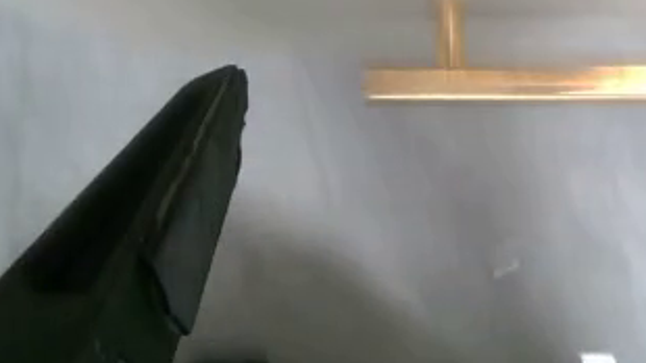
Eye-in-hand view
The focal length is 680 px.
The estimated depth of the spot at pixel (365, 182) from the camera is 298 mm.
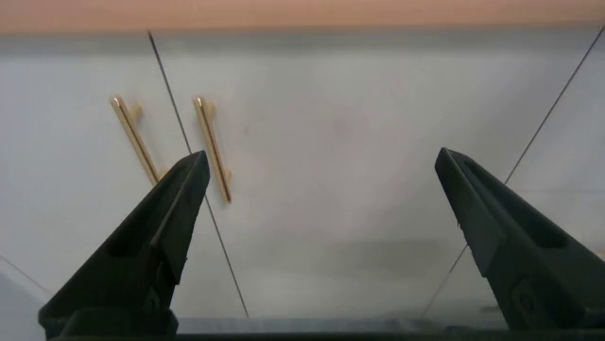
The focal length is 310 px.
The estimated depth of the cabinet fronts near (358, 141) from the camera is 358 mm.
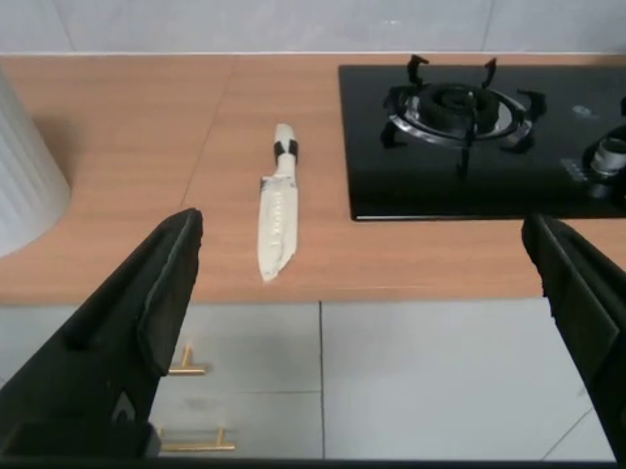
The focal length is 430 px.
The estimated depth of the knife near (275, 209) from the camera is 474 mm.
